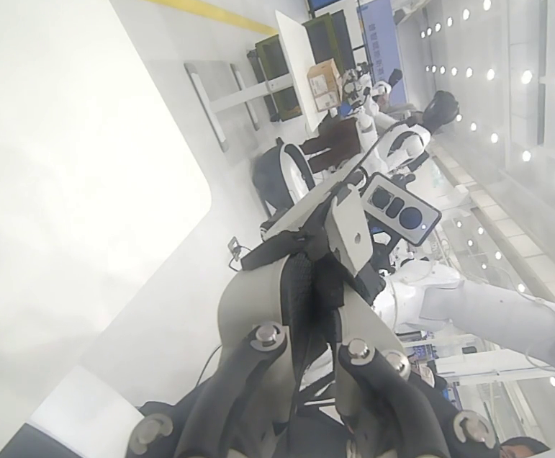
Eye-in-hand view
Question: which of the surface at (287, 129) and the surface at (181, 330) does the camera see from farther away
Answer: The surface at (287, 129)

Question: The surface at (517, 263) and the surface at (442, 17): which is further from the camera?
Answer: The surface at (442, 17)

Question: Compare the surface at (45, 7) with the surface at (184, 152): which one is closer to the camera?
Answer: The surface at (45, 7)

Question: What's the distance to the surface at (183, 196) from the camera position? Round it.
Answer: Approximately 0.5m

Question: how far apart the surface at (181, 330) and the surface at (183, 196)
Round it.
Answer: Approximately 1.0m

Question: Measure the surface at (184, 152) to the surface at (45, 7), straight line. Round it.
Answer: Approximately 0.2m

